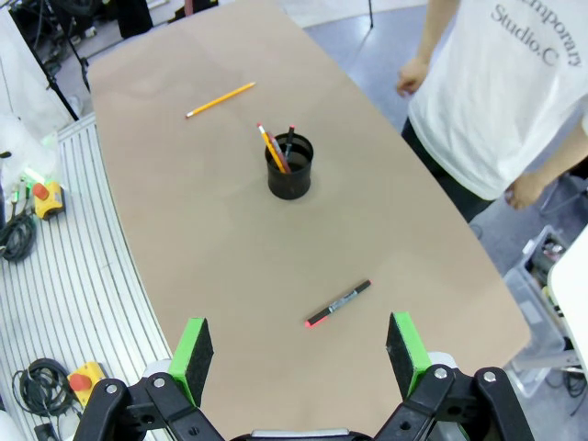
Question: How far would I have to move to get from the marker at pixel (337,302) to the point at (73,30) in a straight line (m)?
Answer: I get 3.077 meters.

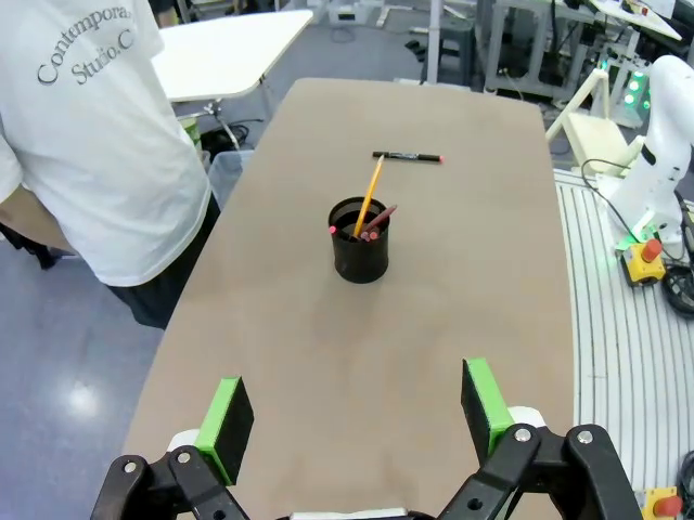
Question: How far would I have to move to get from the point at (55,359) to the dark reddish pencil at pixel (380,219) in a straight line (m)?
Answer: I get 1.893 meters.

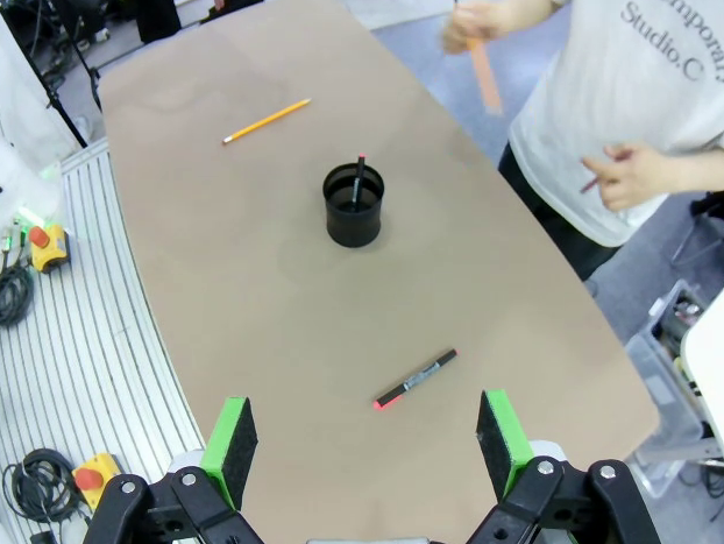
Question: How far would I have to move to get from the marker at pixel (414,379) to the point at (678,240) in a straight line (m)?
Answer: I get 1.946 meters.

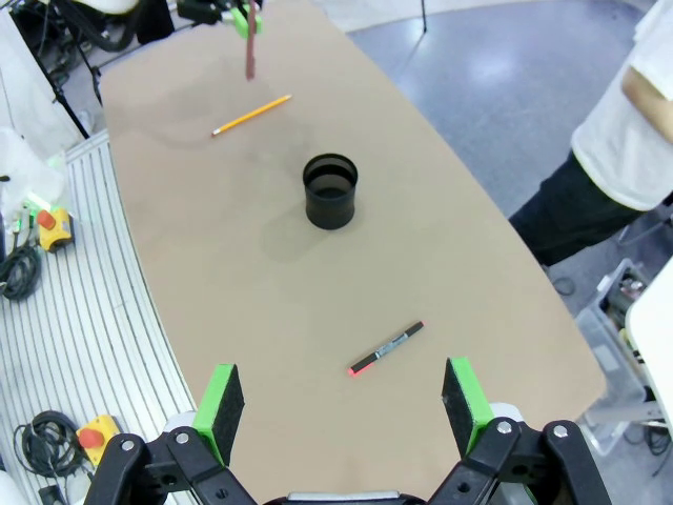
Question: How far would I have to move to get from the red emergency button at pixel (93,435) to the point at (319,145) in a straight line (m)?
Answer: I get 0.674 meters.

